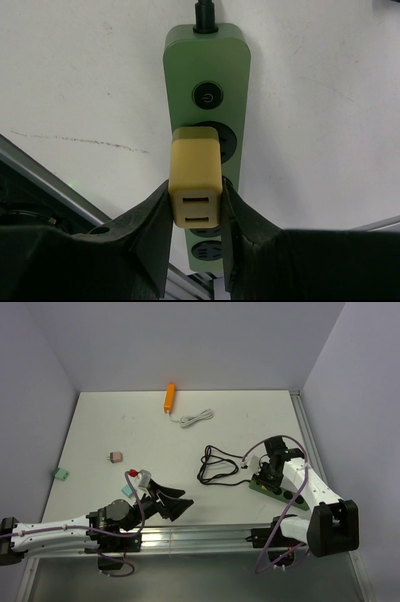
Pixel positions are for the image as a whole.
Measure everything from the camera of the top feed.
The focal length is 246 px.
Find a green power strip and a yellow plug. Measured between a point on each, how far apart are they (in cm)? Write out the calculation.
Green power strip: pixel (208, 69), depth ≈ 12.4 cm
Yellow plug: pixel (195, 176), depth ≈ 12.5 cm
Offset across the image ≈ 5.5 cm
Depth offset = 12.5 − 12.4 = 0.1 cm
Total distance = √(offset across the image² + depth offset²) = √(5.5² + 0.1²) = 5.5 cm
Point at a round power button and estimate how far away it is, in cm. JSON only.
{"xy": [207, 96], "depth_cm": 13.4}
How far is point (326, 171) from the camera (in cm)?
22.1
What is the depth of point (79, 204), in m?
0.234
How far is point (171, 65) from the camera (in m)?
0.123
